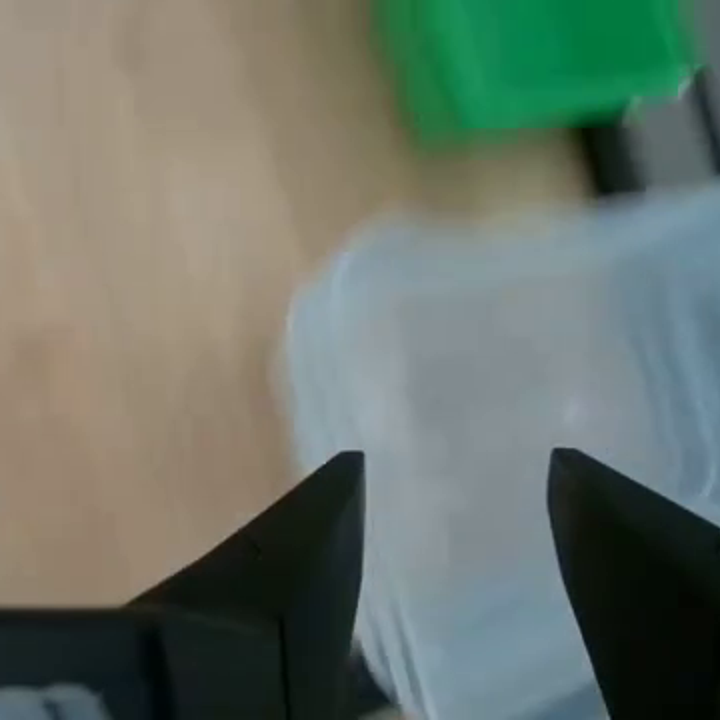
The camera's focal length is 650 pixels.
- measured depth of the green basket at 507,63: 29 cm.
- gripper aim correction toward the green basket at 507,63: Right: 4 cm, up: 8 cm.
